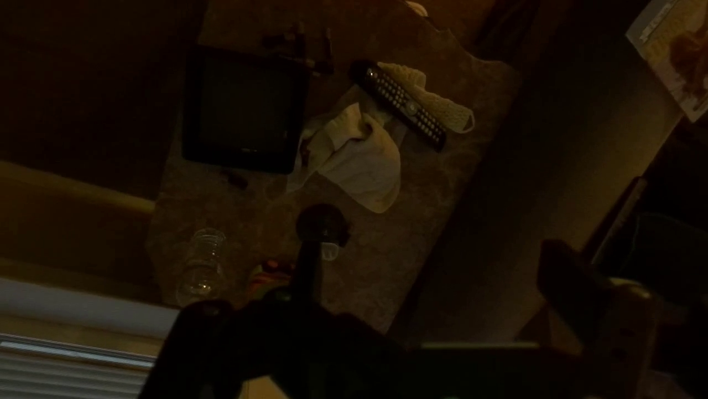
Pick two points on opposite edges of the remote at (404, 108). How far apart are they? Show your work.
Physical span ≈ 20.9 cm
Opposite edges: (353, 62), (444, 144)
Span in the image = √((444 − 353)² + (144 − 62)²) = 122 px
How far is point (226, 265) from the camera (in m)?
0.776
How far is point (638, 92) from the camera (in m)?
0.623
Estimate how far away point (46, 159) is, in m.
1.179
